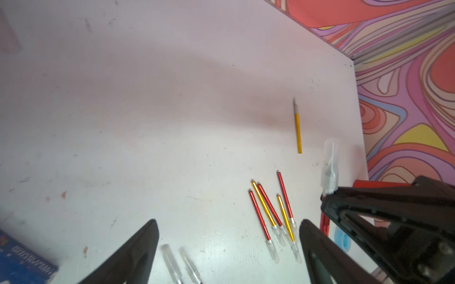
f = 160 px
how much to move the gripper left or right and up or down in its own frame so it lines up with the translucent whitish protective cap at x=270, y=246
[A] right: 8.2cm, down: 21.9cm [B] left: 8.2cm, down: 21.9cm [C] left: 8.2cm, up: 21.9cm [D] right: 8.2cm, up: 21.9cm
A
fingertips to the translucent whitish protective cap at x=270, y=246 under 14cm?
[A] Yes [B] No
B
